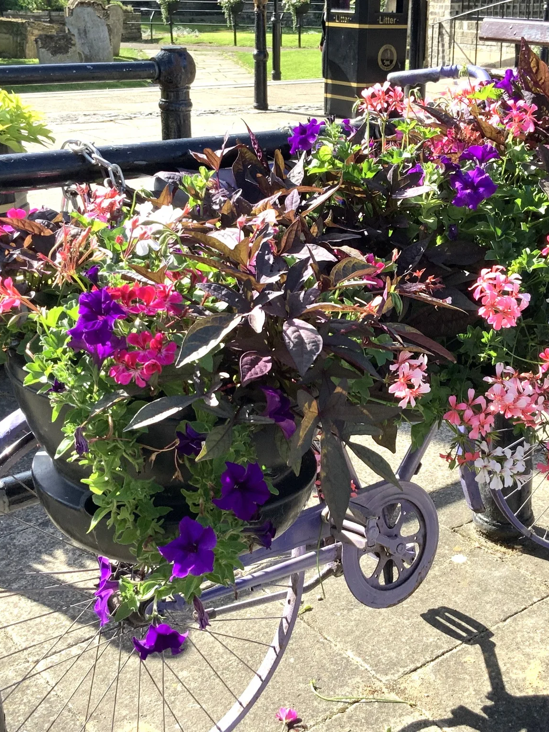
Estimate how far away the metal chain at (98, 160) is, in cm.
199.3
